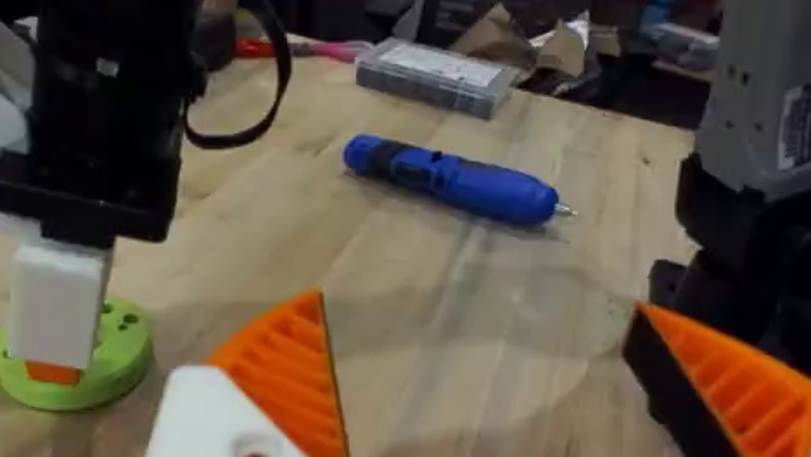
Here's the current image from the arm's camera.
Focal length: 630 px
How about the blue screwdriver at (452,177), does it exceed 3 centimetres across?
yes
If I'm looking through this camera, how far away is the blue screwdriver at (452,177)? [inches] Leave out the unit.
22.5
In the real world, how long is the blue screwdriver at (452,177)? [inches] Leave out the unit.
8.1
